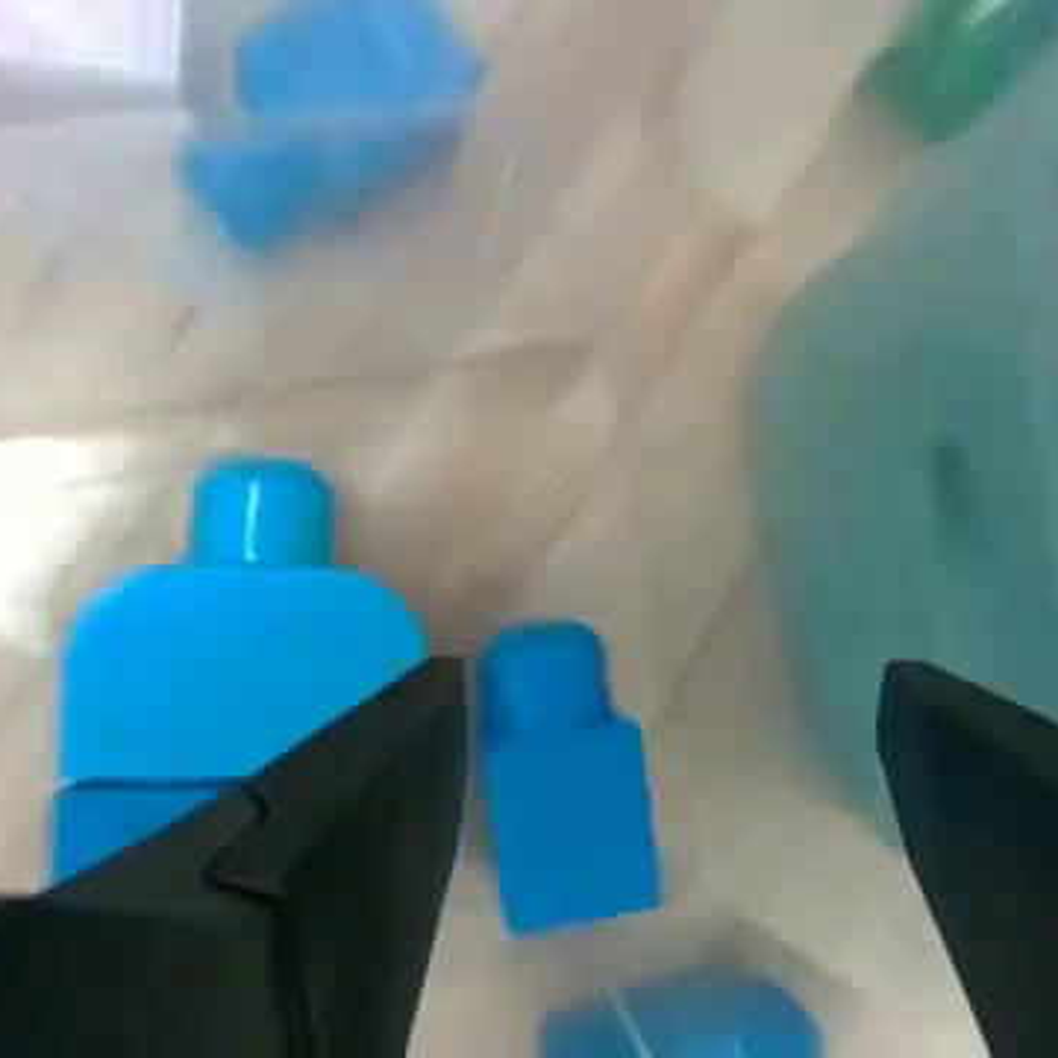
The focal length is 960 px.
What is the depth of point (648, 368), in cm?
23.3
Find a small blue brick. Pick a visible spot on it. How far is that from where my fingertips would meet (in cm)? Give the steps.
Where the fingertips would meet: pixel (688, 704), depth ≈ 11.0 cm
Small blue brick: pixel (565, 783), depth ≈ 18.3 cm
Forward = object depth − fingertip depth = 18.3 − 11.0 = 7.3 cm
Right of the fingertips ≈ -1.7 cm
Down from the fingertips ≈ 2.8 cm
Straight-line distance = √(forward² + right² + down²) = √(7.3² + (-1.7)² + 2.8²) = 8.0 cm
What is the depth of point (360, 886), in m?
0.070
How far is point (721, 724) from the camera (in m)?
0.236
